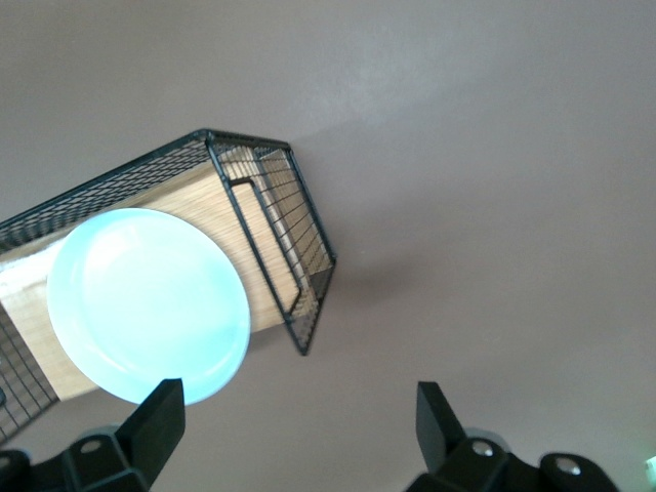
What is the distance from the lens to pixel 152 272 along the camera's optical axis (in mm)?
347

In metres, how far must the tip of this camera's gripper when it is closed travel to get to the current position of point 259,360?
0.405

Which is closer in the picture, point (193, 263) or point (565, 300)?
point (193, 263)

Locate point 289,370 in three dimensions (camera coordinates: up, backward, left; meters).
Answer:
(-0.170, -0.546, 0.057)

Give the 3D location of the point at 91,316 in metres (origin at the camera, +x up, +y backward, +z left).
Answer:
(-0.063, -0.360, 0.219)

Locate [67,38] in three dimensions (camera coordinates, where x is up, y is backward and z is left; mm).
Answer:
(251, -471, 316)

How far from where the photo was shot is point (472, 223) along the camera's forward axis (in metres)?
0.475

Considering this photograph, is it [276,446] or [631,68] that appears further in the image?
[276,446]

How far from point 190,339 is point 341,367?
240 mm

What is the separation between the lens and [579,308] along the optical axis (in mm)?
485

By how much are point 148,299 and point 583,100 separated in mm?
493

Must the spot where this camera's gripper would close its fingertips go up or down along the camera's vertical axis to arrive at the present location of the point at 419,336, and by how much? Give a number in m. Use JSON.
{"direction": "down", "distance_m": 0.056}

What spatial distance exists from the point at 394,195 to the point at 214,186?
0.227 m

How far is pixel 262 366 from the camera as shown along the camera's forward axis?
0.549 metres

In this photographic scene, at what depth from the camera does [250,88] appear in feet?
1.522

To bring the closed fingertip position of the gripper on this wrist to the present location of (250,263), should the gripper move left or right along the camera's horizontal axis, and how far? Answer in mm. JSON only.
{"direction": "left", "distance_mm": 58}

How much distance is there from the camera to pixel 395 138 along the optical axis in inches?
18.16

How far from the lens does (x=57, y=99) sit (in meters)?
0.489

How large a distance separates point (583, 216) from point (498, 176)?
11.0cm

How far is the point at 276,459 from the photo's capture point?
0.584 meters

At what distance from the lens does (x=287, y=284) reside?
345mm

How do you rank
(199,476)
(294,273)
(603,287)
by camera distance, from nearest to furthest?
1. (294,273)
2. (603,287)
3. (199,476)

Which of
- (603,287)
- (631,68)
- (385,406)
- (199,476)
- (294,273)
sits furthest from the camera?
(199,476)

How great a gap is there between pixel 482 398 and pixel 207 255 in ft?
1.350

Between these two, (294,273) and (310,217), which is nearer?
(294,273)

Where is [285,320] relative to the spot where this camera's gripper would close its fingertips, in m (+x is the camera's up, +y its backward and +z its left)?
(0.011, -0.105, 0.020)

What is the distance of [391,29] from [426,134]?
0.121 m
